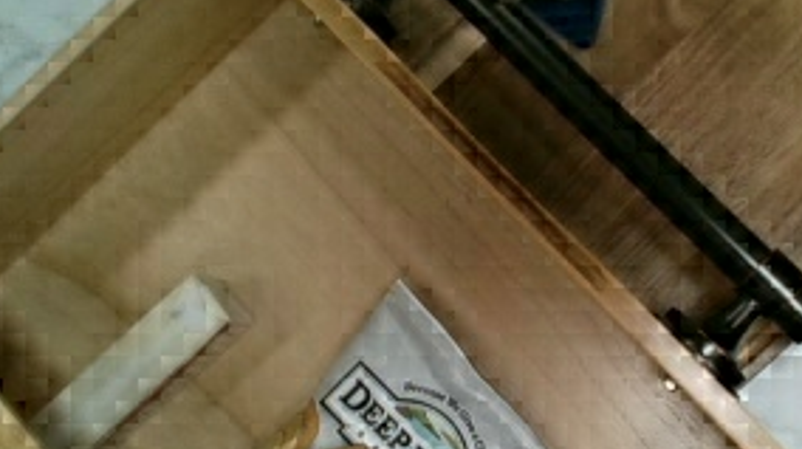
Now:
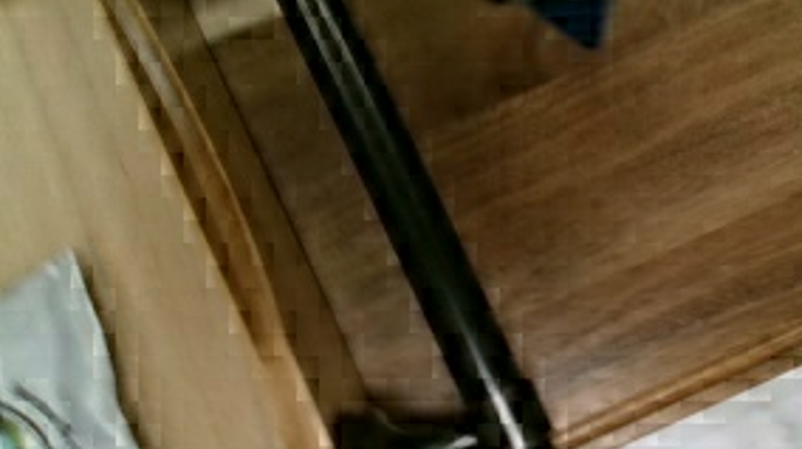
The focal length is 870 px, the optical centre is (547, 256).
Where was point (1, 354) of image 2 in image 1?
[385, 366]
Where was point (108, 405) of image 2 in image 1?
[471, 378]
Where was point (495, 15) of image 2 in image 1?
[628, 0]
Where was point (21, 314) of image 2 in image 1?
[386, 335]
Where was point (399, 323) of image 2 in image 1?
[643, 256]
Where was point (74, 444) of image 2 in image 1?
[462, 411]
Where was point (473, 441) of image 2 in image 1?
[755, 304]
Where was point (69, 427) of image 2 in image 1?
[453, 400]
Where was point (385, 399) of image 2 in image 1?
hidden
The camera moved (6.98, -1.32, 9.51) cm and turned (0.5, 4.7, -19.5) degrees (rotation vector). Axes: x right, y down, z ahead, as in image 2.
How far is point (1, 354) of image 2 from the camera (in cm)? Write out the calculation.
Same point in image 1: (385, 366)
Lens distortion: small
Corrected for the turn = (385, 366) rotated by (-0.5, -4.7, 19.5) degrees = (281, 302)
Disparity in x = 281 - 1 = 280 px
Pixels from centre = 281 - 547 = -266 px
Depth = (focal length · move right - pixels from centre · move ahead) / disparity = (870 · 6.98 - (-266) · 9.51) / 280 = (6072.6 - (-2529.66)) / 280 = 8602.26 / 280 = 30.7 cm
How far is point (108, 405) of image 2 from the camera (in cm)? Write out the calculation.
Same point in image 1: (471, 378)
Lens distortion: small
Corrected for the turn = (471, 378) rotated by (-0.5, -4.7, 19.5) degrees = (361, 342)
Disparity in x = 361 - 108 = 253 px
Pixels from centre = 361 - 547 = -186 px
Depth = (focal length · move right - pixels from centre · move ahead) / disparity = (870 · 6.98 - (-186) · 9.51) / 253 = (6072.6 - (-1768.86)) / 253 = 7841.46 / 253 = 31.0 cm
